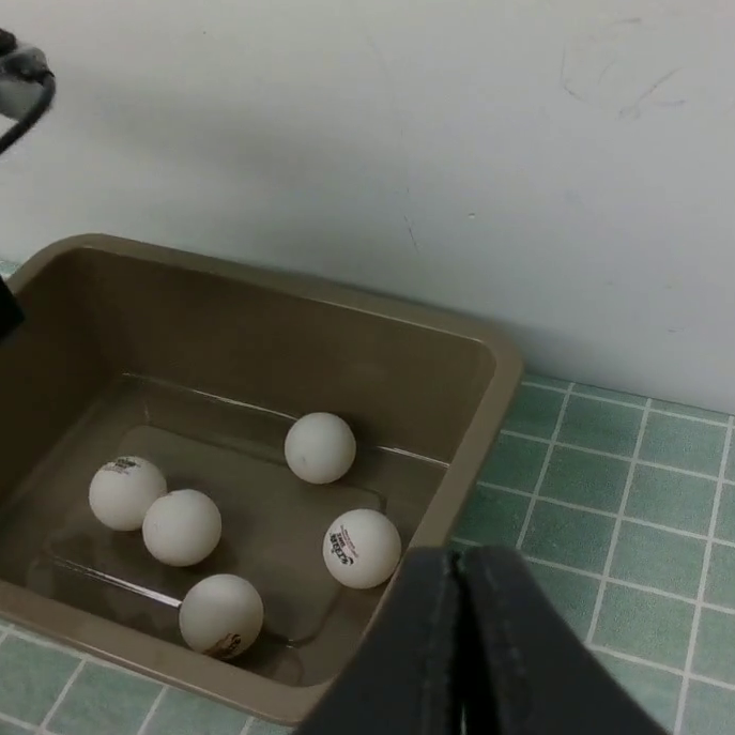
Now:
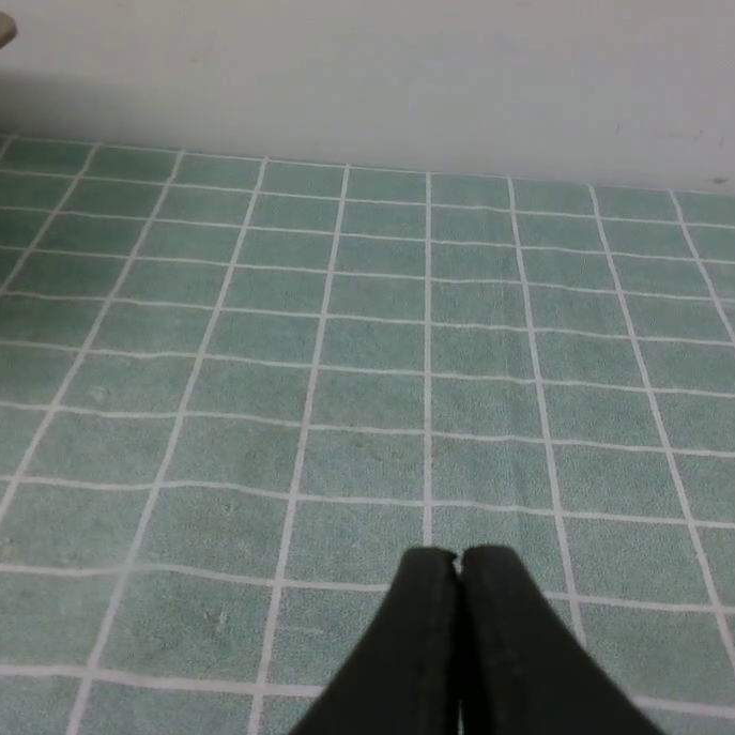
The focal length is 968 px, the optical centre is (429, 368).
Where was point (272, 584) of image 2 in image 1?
out of view
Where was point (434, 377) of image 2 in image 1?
out of view
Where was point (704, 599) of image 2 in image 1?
out of view
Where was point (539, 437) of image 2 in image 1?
out of view
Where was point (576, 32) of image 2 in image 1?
out of view
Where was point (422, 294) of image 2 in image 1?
out of view
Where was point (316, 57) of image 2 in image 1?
out of view
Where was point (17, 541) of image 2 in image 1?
out of view
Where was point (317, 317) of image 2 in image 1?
out of view
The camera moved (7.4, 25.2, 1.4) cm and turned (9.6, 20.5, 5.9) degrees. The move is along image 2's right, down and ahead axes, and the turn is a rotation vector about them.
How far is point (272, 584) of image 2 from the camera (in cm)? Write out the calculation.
Match in image 1: out of view, so can't triangulate
Estimated depth ≈ 31.6 cm
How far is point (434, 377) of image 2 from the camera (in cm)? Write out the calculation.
Match in image 1: out of view, so can't triangulate
Estimated depth ≈ 41.8 cm
